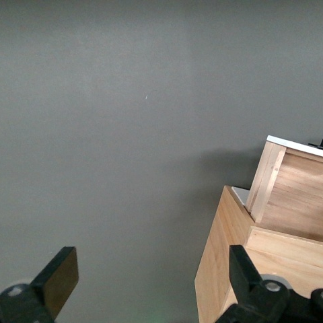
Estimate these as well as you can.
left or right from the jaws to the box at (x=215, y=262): right
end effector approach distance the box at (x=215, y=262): 33.0 cm
